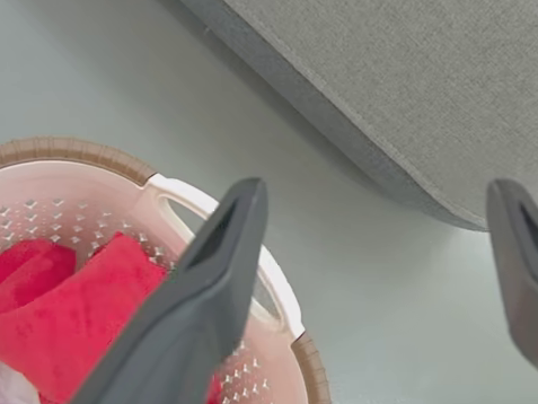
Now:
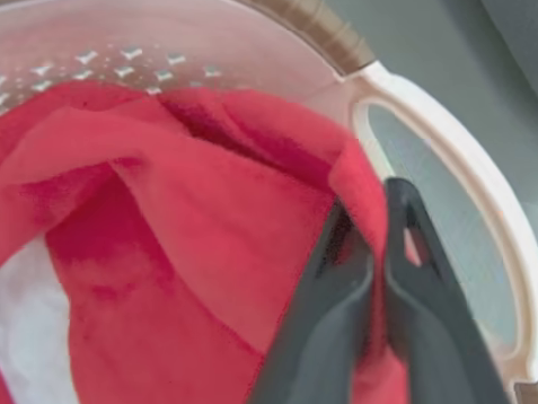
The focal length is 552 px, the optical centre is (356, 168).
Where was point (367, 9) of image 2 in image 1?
[211, 142]
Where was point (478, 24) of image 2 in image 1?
[309, 130]
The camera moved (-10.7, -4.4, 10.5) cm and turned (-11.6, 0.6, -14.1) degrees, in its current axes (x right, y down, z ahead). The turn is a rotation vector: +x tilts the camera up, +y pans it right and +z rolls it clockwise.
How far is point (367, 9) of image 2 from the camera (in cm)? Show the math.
Match in image 1: (211, 142)
Lens distortion: small
Corrected for the turn = (211, 142) rotated by (11.6, -0.6, 14.1) degrees = (225, -9)
Parallax in x = 225 - 367 = -142 px
Pixels from centre = 225 - 356 = -131 px
Depth = (focal length * move right - pixels from centre * move ahead) / parallax = (552 * (-10.7) - (-131) * 10.5) / (-142) = (-5906.4 - (-1375.5)) / (-142) = -4530.9 / (-142) = 31.9 cm
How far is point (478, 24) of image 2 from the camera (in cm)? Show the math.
Match in image 1: (309, 130)
Lens distortion: small
Corrected for the turn = (309, 130) rotated by (11.6, -0.6, 14.1) degrees = (327, 4)
Parallax in x = 327 - 478 = -151 px
Pixels from centre = 327 - 356 = -29 px
Depth = (focal length * move right - pixels from centre * move ahead) / parallax = (552 * (-10.7) - (-29) * 10.5) / (-151) = (-5906.4 - (-304.5)) / (-151) = -5601.9 / (-151) = 37.1 cm
